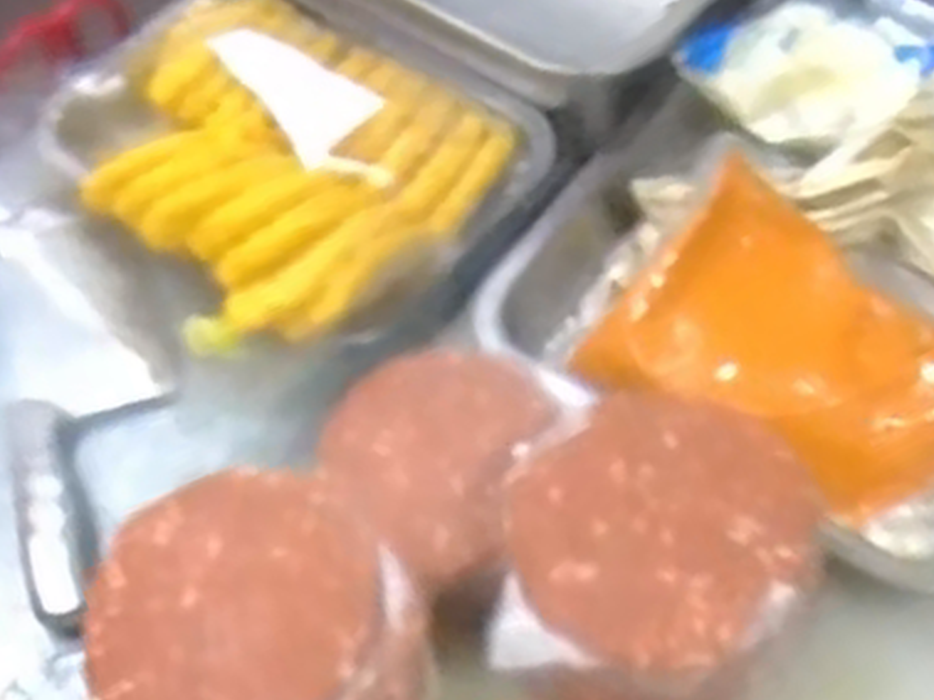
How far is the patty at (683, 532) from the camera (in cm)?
52.0
